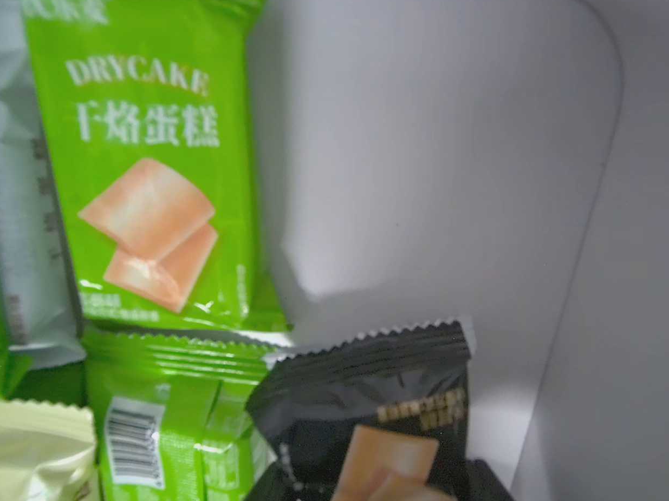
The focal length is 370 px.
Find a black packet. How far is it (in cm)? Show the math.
Position in the image: (385, 382)
Endpoints: (285, 474), (467, 399)
Size in pixels = √((467 - 285)² + (474 - 399)²) = 197 px
Physical size ≈ 4.2 cm
Distance from the camera = focal length × physical size / size in pixels = 370 × 4.2 / 197 = 7.9 cm
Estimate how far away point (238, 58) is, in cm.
7.2
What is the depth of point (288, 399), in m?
0.080
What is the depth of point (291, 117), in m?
0.087
